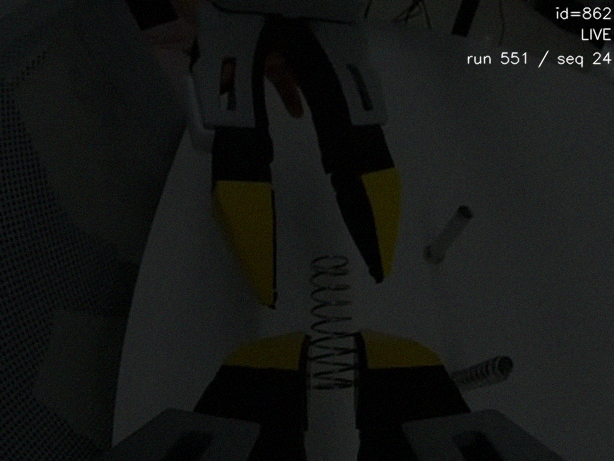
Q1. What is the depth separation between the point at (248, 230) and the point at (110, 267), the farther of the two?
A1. 10.5 centimetres

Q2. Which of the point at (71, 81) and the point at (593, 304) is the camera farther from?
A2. the point at (593, 304)

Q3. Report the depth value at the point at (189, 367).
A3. 19.2 centimetres

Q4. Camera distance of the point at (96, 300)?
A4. 21.2 centimetres

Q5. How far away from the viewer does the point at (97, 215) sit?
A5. 22.1 centimetres

